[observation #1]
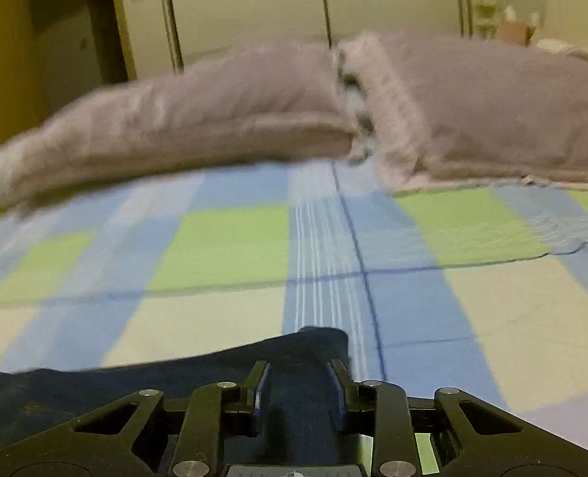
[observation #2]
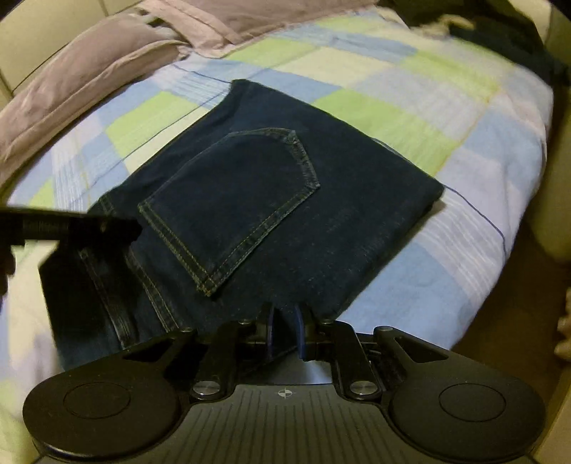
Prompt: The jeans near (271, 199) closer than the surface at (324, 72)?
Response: yes

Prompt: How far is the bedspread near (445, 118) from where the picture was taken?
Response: about 23.8 cm

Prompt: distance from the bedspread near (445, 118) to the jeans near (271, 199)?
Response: about 23.0 cm

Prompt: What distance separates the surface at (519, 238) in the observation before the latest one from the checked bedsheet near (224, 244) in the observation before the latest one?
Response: about 31.5 cm

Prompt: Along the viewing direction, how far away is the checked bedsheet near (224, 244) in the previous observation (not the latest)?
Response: about 36.3 cm

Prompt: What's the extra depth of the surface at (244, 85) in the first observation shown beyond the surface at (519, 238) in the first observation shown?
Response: about 26.6 cm

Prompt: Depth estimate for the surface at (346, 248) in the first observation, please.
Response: about 33.4 cm

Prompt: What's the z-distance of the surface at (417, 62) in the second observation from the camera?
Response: about 33.2 cm

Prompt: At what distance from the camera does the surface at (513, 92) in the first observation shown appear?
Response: about 52.4 cm

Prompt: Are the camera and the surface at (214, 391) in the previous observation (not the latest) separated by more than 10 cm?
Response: no

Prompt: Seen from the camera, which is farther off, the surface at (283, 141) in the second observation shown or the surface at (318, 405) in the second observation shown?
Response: the surface at (283, 141) in the second observation shown

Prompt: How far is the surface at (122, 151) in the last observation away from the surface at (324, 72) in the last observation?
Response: about 32.6 cm

